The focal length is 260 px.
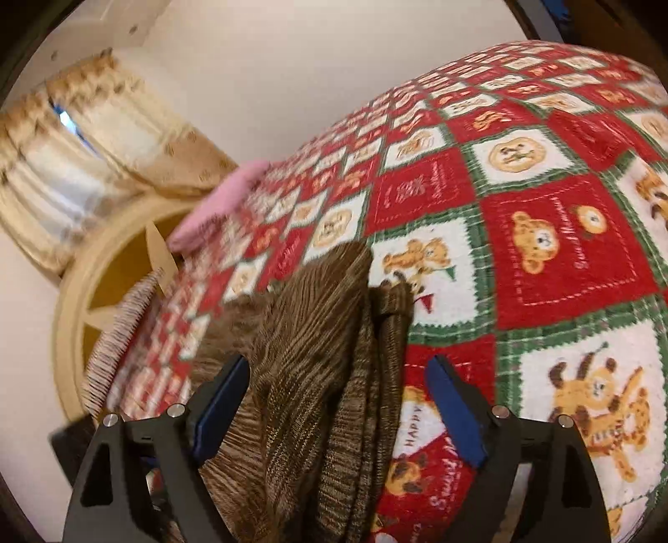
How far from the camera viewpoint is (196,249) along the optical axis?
3.136ft

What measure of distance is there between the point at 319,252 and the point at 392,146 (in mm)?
193

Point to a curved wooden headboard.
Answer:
[100,293]

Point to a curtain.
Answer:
(96,138)

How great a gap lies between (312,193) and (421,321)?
12.70 inches

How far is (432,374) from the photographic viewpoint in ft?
0.305

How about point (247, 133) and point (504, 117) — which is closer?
point (504, 117)

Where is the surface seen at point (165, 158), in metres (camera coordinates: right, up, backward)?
(-1.033, 0.783, -1.159)

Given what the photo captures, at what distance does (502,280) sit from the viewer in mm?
103

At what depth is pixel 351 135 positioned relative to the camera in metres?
0.525

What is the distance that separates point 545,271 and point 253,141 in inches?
77.78

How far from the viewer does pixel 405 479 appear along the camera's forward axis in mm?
76

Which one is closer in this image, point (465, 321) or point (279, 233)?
point (465, 321)

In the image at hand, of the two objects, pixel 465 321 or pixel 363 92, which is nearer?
pixel 465 321

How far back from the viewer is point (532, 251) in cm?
9.9

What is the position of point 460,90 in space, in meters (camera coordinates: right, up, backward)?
(0.216, 0.342, -0.307)

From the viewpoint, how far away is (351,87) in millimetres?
1309

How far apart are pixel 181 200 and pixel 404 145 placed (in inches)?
54.67

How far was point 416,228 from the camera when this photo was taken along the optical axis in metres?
0.167
